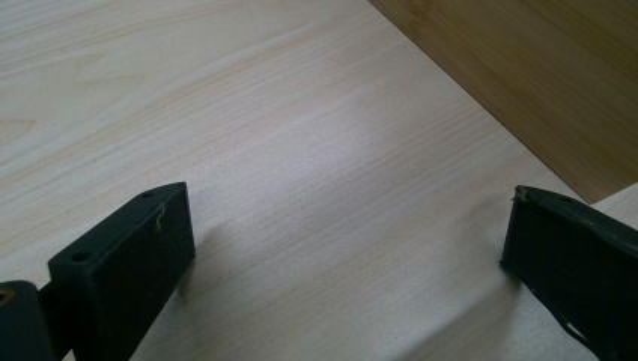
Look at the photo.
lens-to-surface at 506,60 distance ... 10 cm
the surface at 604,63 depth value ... 8 cm
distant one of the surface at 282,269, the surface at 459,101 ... the surface at 459,101
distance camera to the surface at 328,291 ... 9 cm
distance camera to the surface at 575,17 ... 8 cm
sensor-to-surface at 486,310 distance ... 9 cm
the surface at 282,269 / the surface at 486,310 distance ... 6 cm
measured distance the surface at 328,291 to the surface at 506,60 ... 9 cm
